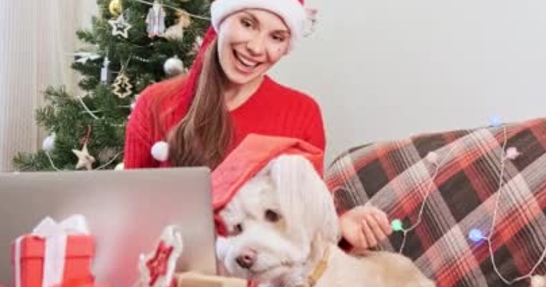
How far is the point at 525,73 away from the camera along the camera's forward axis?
2.24 m

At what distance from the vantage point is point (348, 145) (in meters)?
2.81

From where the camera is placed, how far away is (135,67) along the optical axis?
2500 mm

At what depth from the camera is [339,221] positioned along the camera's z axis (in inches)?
55.8

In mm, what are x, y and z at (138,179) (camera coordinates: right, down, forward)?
(-138, 37, 787)

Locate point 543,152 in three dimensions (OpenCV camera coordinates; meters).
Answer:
(0.62, 0.02, 1.71)

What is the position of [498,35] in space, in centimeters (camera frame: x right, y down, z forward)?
(70, -33, 231)

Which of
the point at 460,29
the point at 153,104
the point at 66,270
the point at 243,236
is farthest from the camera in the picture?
the point at 460,29

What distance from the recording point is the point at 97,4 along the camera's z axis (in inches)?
108

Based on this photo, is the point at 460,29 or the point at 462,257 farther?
the point at 460,29

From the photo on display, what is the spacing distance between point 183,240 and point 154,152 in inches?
27.0

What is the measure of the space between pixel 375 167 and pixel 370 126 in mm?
756

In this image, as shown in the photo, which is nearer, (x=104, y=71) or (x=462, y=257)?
(x=462, y=257)

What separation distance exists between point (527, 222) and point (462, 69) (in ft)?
2.81

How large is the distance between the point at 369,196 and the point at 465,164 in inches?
10.5

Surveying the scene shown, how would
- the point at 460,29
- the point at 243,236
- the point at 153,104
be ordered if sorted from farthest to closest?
the point at 460,29 → the point at 153,104 → the point at 243,236

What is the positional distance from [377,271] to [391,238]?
1.34 ft

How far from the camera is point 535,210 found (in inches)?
65.5

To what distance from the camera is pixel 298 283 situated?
1.22 meters

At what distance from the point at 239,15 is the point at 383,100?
4.06 ft

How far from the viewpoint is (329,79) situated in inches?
114

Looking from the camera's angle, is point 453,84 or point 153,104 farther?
point 453,84

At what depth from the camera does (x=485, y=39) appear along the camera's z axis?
2.34 meters
